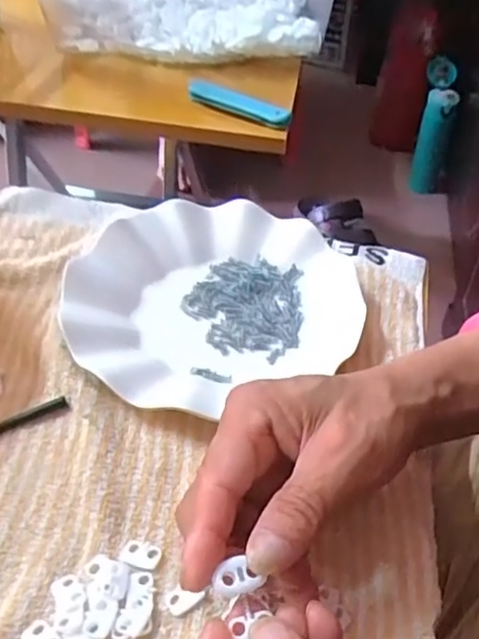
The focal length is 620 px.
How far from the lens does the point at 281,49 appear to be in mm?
659

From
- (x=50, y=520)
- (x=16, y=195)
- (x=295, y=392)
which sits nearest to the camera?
(x=295, y=392)

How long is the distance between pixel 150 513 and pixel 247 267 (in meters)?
0.191

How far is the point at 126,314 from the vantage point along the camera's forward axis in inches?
16.09

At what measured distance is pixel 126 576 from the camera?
0.952ft

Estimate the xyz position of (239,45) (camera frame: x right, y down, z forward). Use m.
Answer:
(0.003, -0.261, 0.654)

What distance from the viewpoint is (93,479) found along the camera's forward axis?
329mm

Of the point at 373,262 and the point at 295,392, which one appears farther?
the point at 373,262

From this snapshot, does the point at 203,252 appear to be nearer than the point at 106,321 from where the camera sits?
No

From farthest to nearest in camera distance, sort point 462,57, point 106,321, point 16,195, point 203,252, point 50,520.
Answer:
point 462,57 → point 16,195 → point 203,252 → point 106,321 → point 50,520

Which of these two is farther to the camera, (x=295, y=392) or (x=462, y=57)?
(x=462, y=57)

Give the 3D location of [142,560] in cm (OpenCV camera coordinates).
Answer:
(-4.8, 11.9, 29.7)

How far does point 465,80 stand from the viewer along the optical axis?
1278 mm

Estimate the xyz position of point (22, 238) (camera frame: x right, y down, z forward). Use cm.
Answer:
(-15.1, -5.4, 47.3)

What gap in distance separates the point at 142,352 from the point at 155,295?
55mm

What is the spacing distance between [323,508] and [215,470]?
0.047 meters

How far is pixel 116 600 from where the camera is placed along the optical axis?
0.281m

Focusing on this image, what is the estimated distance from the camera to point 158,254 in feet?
1.469

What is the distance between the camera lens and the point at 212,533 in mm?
239

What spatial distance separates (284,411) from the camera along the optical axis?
26.1 cm

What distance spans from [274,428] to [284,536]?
46 mm

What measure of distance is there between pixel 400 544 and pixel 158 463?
5.47 inches

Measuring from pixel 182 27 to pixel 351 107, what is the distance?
2.625 ft
